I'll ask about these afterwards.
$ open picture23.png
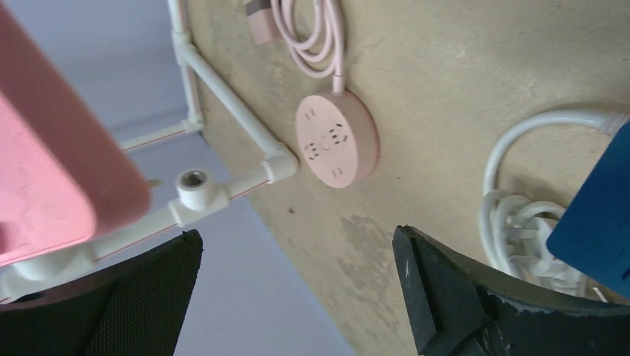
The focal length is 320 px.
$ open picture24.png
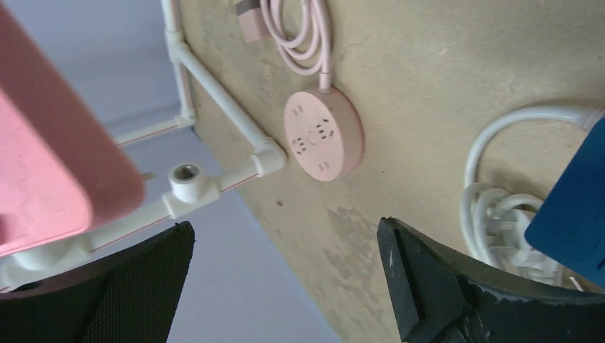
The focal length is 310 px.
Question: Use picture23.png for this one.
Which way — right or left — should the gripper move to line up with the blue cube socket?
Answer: right

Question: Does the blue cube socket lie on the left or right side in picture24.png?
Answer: right

